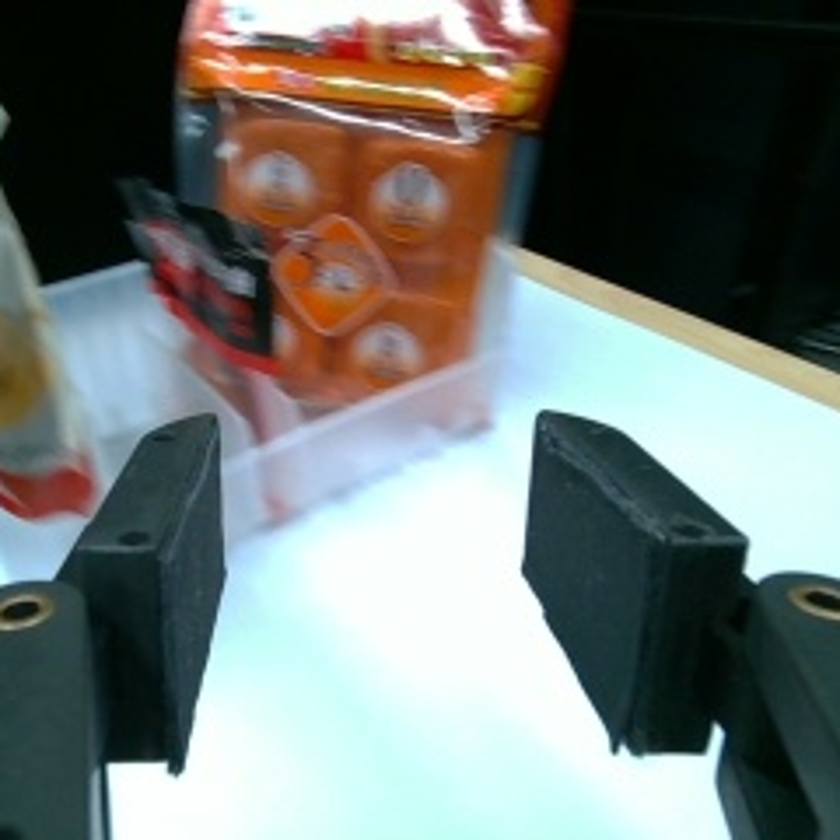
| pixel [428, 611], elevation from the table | 0 mm. |
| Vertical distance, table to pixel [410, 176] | 132 mm. |
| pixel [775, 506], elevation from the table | 0 mm. |
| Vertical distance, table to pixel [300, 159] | 140 mm. |
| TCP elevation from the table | 174 mm. |
